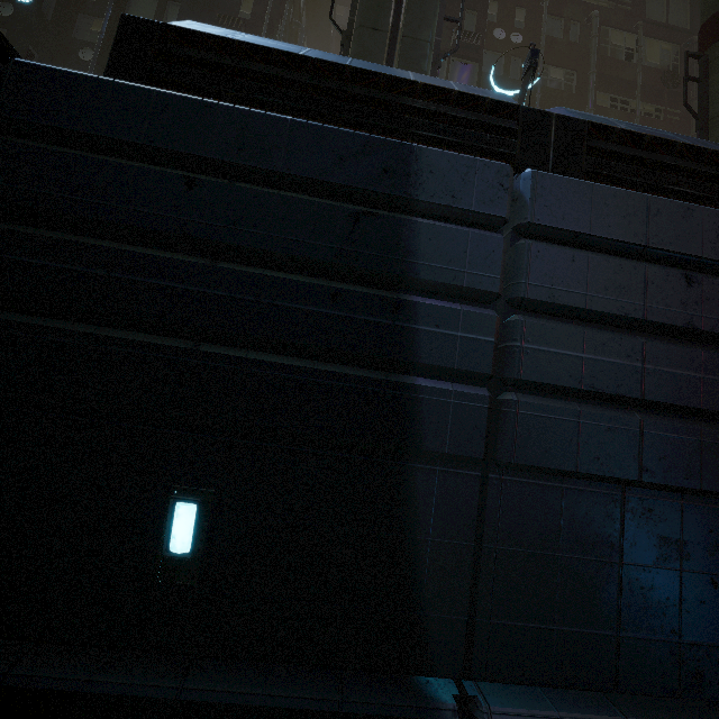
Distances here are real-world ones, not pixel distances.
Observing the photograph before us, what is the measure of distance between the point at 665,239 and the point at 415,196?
3.20 m

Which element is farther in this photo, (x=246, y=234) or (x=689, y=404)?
(x=689, y=404)

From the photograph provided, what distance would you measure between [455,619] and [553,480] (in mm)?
1856

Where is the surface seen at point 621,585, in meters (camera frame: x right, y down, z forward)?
(2.96, 2.55, 4.05)

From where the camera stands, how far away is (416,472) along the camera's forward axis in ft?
13.1

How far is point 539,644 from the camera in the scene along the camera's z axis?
388 centimetres

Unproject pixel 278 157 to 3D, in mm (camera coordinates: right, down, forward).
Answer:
(-922, -2283, 4070)

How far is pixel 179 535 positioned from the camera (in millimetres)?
3537

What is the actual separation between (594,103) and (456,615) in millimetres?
23947

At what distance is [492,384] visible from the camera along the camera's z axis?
14.2 feet

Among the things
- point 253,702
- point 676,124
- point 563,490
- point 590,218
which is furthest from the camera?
point 676,124

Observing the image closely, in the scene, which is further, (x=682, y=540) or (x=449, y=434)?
(x=682, y=540)

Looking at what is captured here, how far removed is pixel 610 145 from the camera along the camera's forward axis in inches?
207

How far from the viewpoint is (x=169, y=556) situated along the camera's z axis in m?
3.53

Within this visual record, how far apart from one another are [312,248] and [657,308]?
4166 millimetres

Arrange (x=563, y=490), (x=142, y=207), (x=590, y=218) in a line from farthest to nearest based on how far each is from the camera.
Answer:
1. (x=590, y=218)
2. (x=563, y=490)
3. (x=142, y=207)

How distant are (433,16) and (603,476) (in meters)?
12.1

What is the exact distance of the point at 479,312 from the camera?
408 centimetres

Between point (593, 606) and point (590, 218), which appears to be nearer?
point (593, 606)

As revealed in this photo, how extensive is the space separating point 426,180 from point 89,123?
3758 millimetres

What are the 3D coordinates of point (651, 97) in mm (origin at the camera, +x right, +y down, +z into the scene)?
(15750, -14172, 19422)

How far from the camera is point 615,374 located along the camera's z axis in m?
4.16

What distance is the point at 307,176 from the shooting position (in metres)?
4.08
